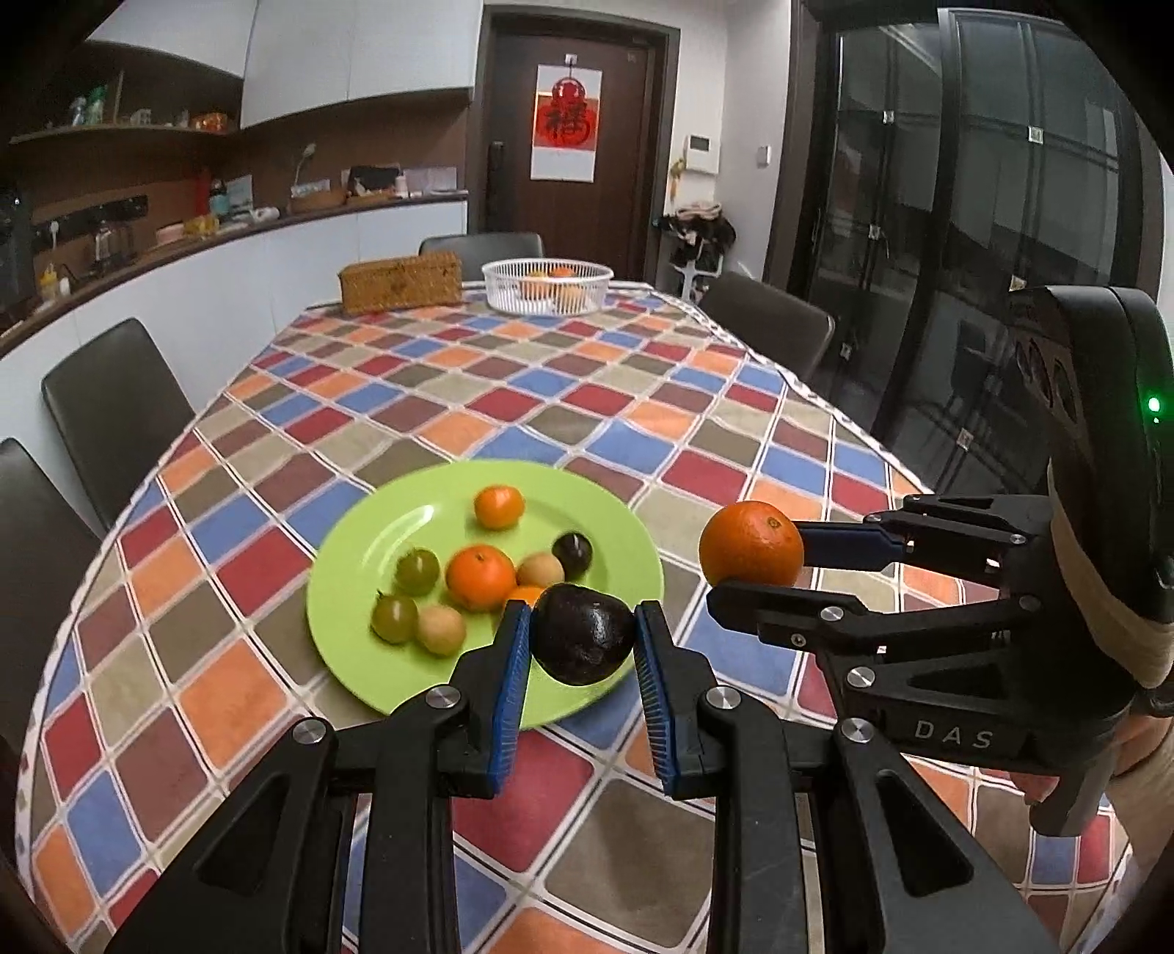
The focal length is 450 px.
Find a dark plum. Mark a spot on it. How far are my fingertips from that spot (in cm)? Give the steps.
Where the fingertips would meet: at (581, 617), depth: about 13.1 cm
Dark plum: at (584, 635), depth: about 10.9 cm
Ahead = object depth - fingertip depth = 10.9 - 13.1 = -2.2 cm
Right of the fingertips: about 0.1 cm
Down from the fingertips: about -0.1 cm
Straight-line distance = sqrt(ahead^2 + right^2 + down^2) = sqrt((-2.2)^2 + 0.1^2 + (-0.1)^2) = 2.2 cm
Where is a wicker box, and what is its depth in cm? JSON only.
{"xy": [400, 283], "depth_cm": 77.5}
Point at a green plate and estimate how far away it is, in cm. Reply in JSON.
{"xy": [353, 588], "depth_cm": 24.9}
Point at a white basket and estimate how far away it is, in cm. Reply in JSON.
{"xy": [547, 283], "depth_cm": 71.0}
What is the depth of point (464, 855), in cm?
14.9
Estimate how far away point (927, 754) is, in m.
0.067
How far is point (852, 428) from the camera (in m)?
0.510
